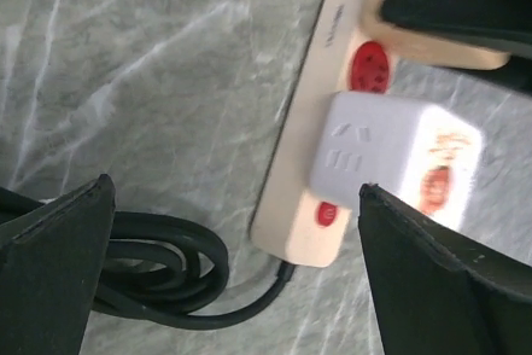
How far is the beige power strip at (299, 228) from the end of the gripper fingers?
About 11 centimetres
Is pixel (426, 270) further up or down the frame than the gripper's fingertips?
Down
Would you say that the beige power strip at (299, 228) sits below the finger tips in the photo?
Yes
